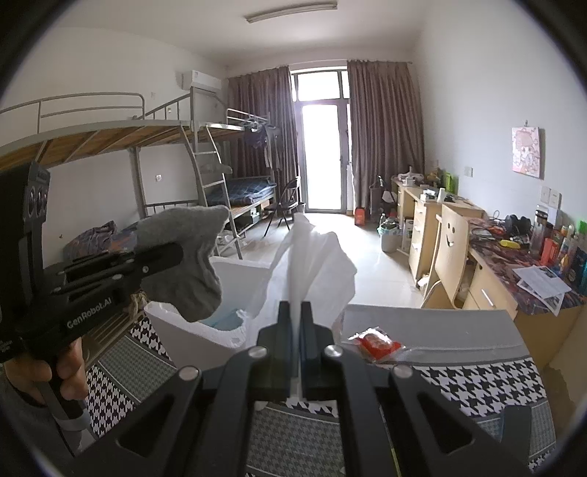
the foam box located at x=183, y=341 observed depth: 241 mm
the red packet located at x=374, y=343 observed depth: 362 mm
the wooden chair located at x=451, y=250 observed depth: 935 mm
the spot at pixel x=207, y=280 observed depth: 181 mm
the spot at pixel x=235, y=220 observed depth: 3038 mm
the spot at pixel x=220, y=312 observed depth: 397 mm
